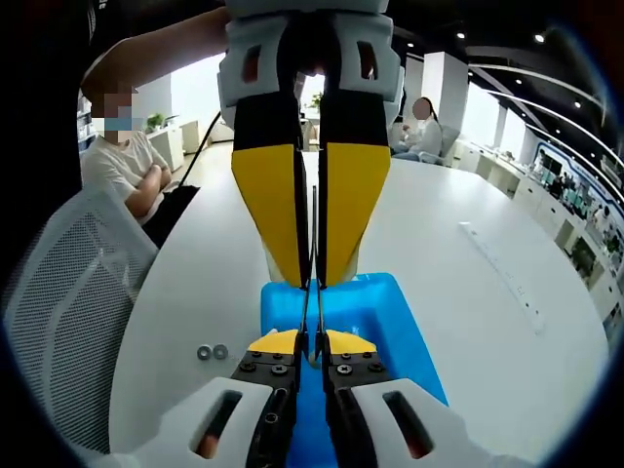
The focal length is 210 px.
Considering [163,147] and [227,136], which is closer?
[163,147]

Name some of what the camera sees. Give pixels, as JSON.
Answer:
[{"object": "tweezers", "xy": [315, 243]}]

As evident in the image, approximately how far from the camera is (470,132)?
2.980 metres

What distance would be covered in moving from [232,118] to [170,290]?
23.9cm

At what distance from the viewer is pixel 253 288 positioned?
227 millimetres

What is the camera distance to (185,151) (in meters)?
3.216

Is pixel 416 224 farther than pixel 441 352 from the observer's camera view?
Yes

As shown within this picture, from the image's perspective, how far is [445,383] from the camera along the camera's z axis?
0.134 m

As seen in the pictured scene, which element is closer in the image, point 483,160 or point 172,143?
point 483,160

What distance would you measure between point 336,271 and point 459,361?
212mm

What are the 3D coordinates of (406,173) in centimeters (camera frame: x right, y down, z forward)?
(29.2, -20.7, 59.2)

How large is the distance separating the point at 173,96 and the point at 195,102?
2.137 feet

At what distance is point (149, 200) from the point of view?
0.580 metres

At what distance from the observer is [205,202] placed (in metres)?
0.382

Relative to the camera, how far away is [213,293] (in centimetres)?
21.4

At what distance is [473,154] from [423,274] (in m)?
3.117

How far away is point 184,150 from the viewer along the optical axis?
3193mm

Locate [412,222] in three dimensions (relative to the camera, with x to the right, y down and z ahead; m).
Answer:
(0.185, -0.028, 0.358)
